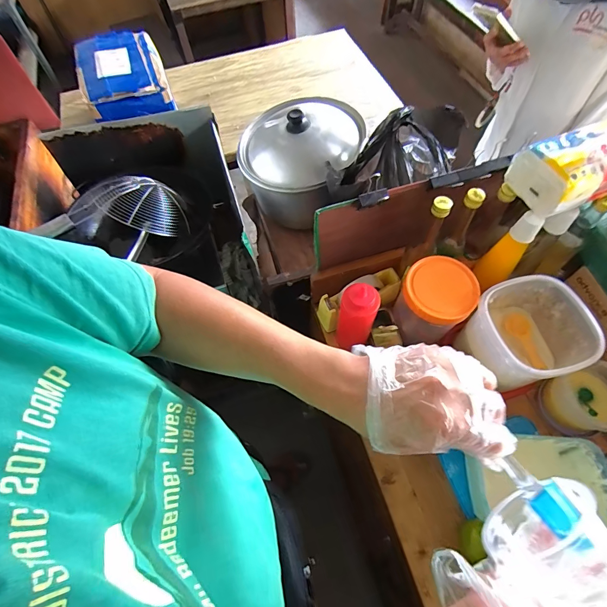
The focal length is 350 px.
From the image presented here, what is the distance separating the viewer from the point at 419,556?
57.0 cm

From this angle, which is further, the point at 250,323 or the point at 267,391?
the point at 267,391

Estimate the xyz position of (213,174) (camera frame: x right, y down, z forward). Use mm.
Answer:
(-252, -361, 966)

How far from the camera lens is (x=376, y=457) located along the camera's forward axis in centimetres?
64.1

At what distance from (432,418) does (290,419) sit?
129.9cm

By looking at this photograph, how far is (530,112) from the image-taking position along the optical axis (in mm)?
869

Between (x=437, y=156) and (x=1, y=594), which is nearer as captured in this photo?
(x=1, y=594)

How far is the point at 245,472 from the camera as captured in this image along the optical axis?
1.327ft

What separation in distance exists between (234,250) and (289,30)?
193.0 cm

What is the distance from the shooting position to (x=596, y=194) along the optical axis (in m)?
0.521

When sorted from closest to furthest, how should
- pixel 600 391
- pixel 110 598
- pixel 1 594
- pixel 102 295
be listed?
pixel 1 594
pixel 110 598
pixel 102 295
pixel 600 391

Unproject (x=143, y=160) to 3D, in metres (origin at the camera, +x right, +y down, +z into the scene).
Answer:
(-0.416, -0.371, 0.897)

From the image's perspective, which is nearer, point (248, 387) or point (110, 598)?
point (110, 598)

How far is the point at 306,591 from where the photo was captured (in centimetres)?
49.2

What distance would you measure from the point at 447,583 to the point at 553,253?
1.930 feet

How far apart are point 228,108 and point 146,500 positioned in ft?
4.727

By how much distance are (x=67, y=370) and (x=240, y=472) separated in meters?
0.233

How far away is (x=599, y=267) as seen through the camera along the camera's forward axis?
0.622m

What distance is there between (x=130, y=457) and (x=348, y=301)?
39.4 centimetres

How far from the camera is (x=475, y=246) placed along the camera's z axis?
2.368ft

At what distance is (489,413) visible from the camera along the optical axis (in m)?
0.255

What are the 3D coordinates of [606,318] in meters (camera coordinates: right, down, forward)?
(0.560, 0.028, 0.639)

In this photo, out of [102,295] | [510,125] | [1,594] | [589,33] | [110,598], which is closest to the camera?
[1,594]
